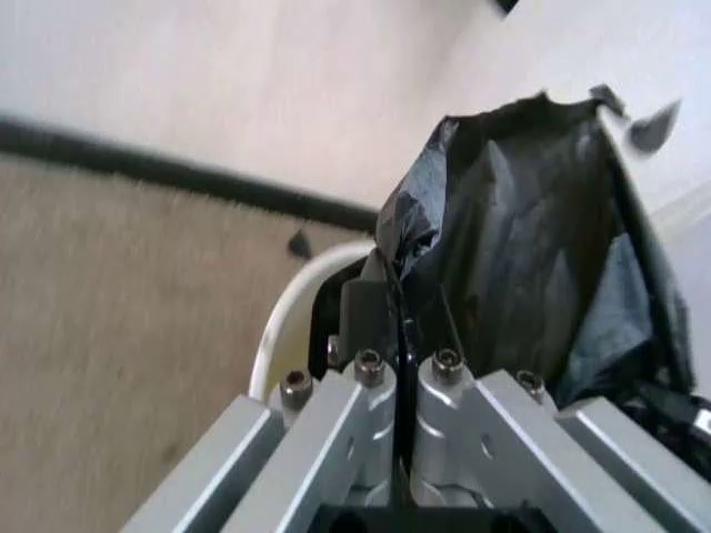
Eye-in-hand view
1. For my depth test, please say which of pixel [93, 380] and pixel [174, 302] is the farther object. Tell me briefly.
Looks like pixel [174, 302].
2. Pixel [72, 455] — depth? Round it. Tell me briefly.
It's roughly 41 cm from the lens.
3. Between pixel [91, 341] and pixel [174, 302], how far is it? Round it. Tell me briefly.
My estimate is 11 cm.
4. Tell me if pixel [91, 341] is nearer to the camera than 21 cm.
no
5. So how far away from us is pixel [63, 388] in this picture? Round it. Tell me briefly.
Estimated at 43 cm.
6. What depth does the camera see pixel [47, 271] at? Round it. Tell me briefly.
The depth is 47 cm.
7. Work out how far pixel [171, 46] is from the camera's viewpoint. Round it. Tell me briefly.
It's about 44 cm away.
